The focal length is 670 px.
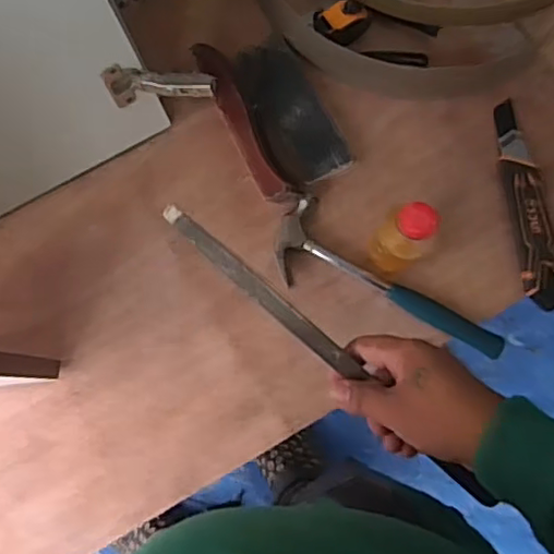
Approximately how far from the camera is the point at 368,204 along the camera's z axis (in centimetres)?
72.1

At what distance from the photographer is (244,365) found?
0.703m

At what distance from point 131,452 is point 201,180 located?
296mm

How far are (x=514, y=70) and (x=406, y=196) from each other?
0.638ft

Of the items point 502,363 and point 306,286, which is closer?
point 306,286

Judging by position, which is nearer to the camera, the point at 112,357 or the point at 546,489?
the point at 546,489

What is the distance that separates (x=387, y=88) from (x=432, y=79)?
0.051 meters

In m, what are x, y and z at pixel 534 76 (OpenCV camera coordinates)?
(0.292, -0.228, 0.739)

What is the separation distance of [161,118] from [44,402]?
32.8 centimetres

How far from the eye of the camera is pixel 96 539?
0.666 meters

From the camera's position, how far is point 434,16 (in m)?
0.707

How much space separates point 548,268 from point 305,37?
35.1 centimetres

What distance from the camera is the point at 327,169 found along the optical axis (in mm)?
718

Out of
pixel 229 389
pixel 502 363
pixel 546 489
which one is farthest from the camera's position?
pixel 502 363

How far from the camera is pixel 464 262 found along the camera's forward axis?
28.36 inches

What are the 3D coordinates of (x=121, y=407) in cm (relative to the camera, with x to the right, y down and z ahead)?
(-16.3, 13.4, 71.5)

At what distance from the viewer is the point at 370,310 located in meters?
0.709

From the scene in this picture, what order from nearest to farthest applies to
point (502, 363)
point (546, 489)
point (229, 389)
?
1. point (546, 489)
2. point (229, 389)
3. point (502, 363)

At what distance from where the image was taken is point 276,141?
2.343 feet

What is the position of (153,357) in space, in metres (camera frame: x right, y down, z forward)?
(-0.131, 0.083, 0.717)

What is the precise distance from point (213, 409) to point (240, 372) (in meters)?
0.047

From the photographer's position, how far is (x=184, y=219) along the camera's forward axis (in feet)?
1.687
